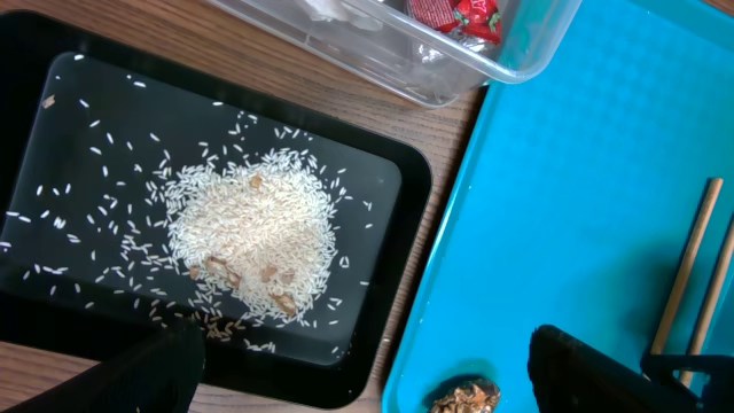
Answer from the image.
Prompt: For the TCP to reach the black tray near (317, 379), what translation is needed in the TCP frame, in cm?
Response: 3.7 left; 16.4 down; 12.1 forward

